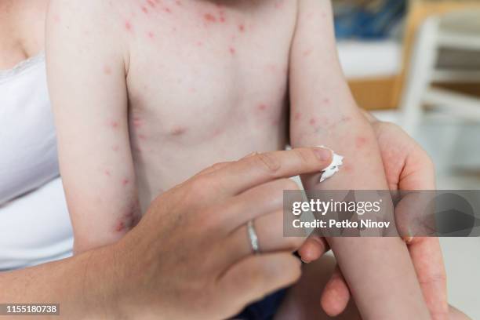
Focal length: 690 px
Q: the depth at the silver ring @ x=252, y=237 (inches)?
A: 14.1 inches
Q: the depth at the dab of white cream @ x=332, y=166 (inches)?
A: 18.8 inches
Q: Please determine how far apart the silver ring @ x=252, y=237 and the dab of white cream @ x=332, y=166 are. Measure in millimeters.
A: 137 millimeters
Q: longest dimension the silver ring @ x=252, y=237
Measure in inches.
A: 0.7 inches
